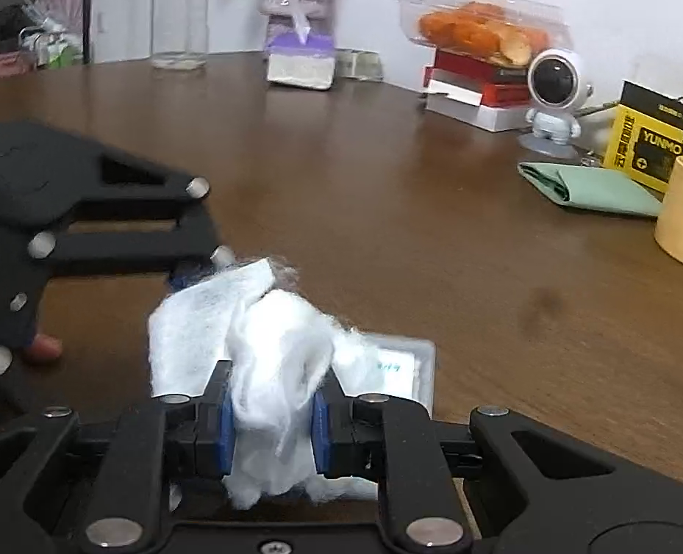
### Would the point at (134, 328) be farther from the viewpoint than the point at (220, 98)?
nope

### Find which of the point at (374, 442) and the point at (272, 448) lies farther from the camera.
the point at (272, 448)

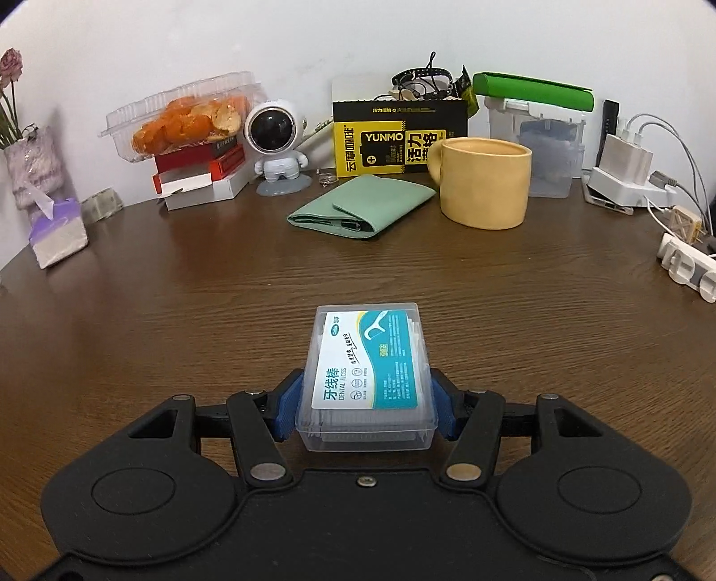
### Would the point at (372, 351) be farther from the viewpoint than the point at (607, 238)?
nope

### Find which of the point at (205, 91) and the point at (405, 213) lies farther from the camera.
the point at (205, 91)

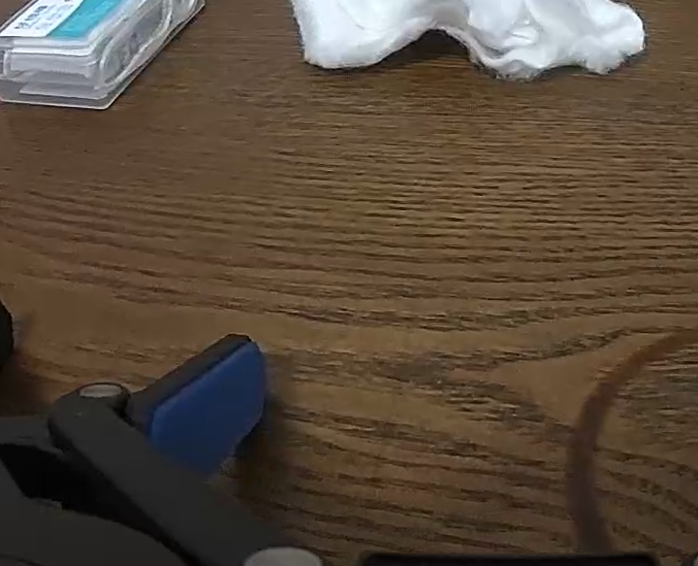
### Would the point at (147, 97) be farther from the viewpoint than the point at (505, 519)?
yep

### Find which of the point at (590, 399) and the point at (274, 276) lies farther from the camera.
the point at (274, 276)

